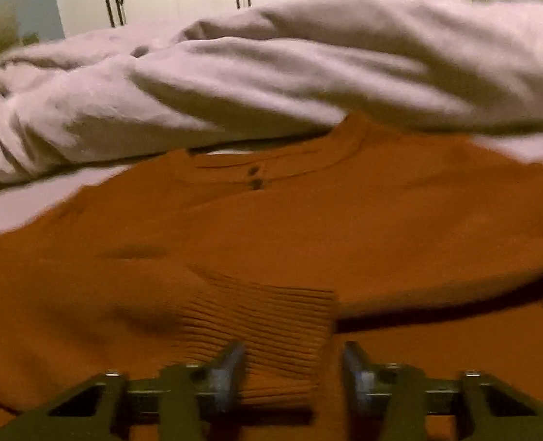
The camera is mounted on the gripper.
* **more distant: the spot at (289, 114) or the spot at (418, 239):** the spot at (289, 114)
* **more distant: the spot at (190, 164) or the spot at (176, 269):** the spot at (190, 164)
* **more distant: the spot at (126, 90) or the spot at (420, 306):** the spot at (126, 90)
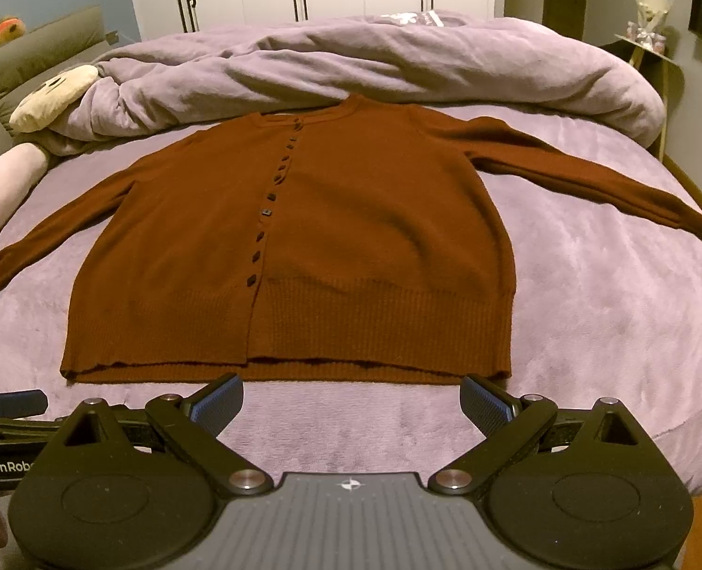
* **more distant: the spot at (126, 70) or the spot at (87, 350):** the spot at (126, 70)
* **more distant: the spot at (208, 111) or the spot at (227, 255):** the spot at (208, 111)
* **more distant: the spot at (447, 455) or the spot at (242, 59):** the spot at (242, 59)
